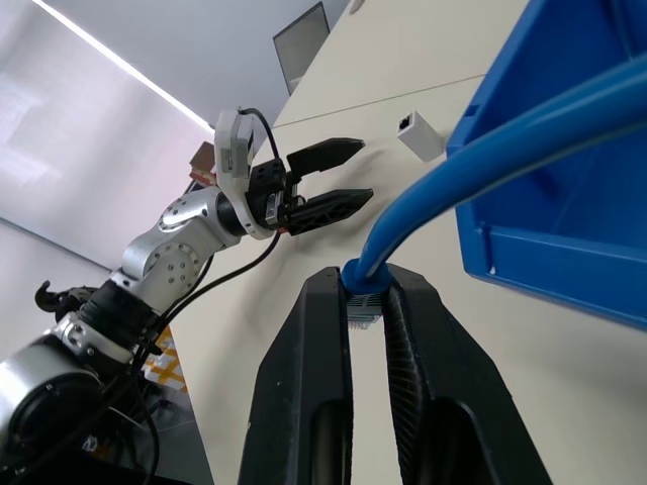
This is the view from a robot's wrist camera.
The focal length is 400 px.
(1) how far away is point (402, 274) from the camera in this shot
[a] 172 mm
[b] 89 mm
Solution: b
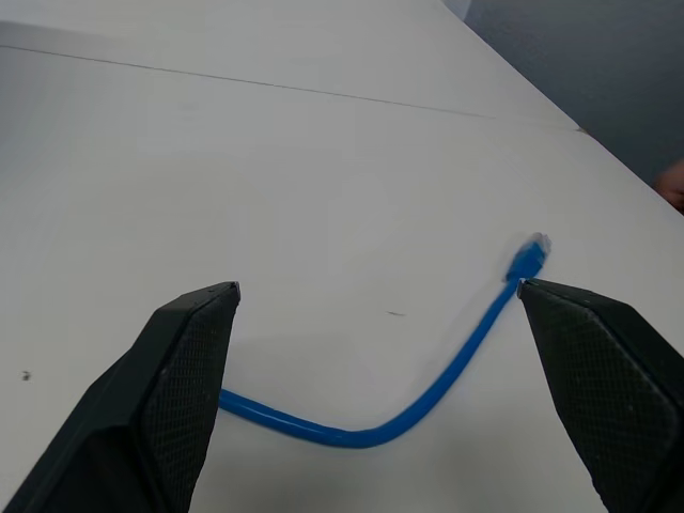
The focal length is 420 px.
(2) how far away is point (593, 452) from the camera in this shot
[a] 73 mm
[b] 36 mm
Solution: a
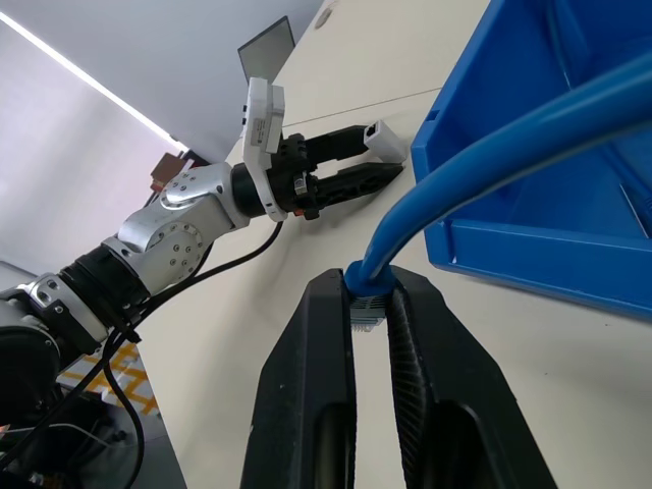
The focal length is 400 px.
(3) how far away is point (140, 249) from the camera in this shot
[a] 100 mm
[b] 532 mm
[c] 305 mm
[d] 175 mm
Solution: c
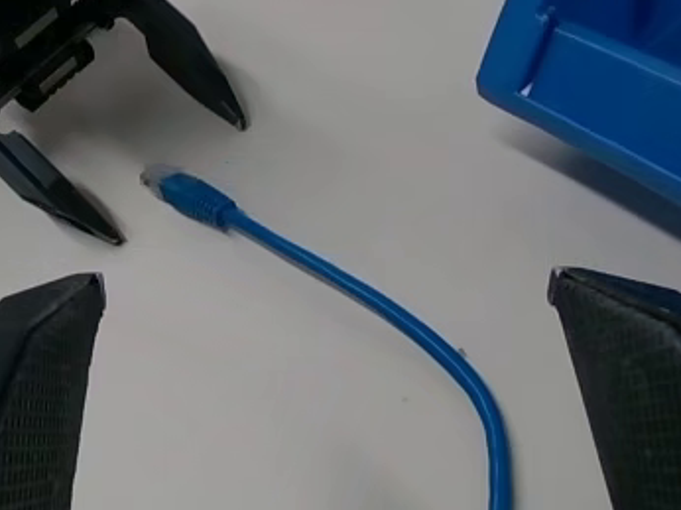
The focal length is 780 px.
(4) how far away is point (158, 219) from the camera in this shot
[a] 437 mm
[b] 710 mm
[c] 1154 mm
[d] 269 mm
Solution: d
